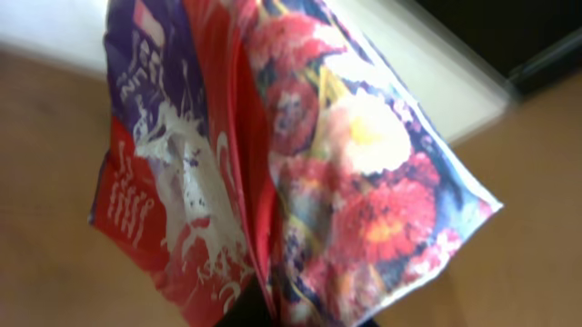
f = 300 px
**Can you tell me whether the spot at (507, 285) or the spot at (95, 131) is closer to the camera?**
the spot at (95, 131)

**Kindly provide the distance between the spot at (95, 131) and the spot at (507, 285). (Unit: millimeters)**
1074 millimetres

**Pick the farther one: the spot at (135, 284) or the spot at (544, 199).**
the spot at (544, 199)

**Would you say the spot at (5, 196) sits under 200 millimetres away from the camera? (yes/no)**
no

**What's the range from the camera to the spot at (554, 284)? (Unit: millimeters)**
751 millimetres

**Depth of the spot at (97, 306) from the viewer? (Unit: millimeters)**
406 millimetres

